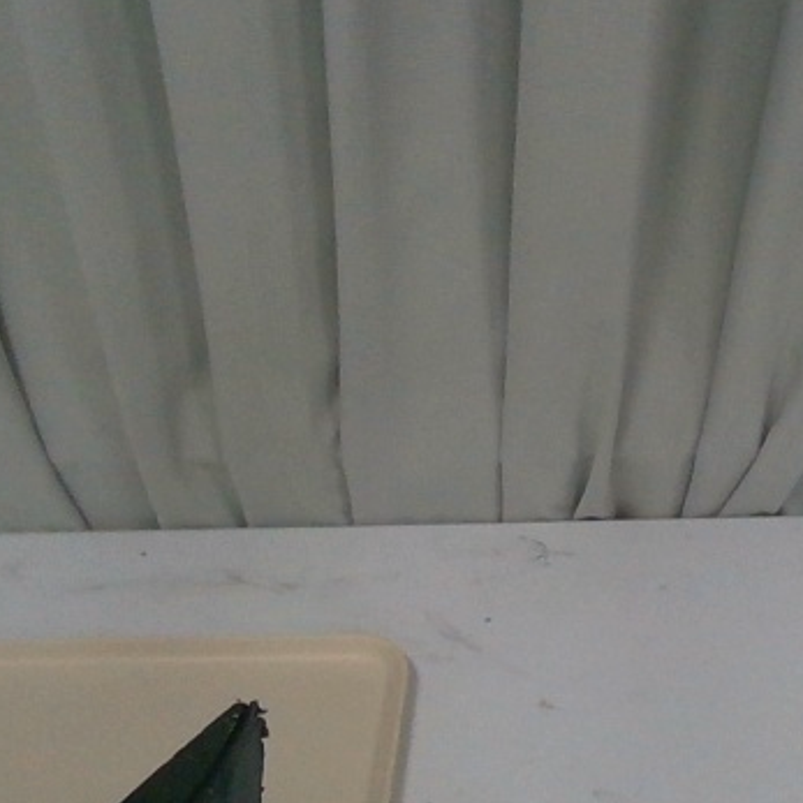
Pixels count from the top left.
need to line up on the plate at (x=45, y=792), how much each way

Left 9 inches, down 10 inches.

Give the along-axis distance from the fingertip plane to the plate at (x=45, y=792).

Roughly 9 inches.

